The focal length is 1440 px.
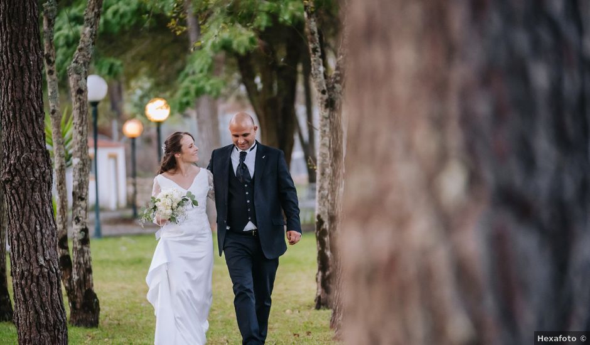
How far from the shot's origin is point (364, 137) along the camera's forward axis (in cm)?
380

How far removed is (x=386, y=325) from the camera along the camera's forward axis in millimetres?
3659

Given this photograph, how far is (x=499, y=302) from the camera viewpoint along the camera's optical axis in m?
3.37

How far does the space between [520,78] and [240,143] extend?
9.75 meters

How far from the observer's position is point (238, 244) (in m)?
12.8

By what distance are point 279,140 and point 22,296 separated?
115ft

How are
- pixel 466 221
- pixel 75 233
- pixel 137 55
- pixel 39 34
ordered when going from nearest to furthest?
pixel 466 221, pixel 39 34, pixel 75 233, pixel 137 55

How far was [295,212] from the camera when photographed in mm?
13135

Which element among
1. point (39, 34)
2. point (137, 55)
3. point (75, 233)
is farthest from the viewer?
point (137, 55)

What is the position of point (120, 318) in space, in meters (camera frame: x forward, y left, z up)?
(18.20, 2.21, -1.85)

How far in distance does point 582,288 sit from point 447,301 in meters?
0.37

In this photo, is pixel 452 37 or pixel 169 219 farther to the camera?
pixel 169 219

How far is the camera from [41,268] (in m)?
11.6

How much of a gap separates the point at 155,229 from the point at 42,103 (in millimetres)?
35384

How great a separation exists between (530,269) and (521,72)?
0.46 metres

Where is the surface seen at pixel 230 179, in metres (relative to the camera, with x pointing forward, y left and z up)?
(13.26, 0.60, -0.06)

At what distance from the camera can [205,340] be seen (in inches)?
529

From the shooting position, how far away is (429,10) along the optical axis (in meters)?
3.52

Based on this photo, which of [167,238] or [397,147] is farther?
[167,238]

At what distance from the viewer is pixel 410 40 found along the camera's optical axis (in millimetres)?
3573

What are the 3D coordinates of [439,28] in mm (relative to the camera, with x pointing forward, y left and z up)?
(3472, -347, 347)

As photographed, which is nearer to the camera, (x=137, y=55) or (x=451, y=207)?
(x=451, y=207)

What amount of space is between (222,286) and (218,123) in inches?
752
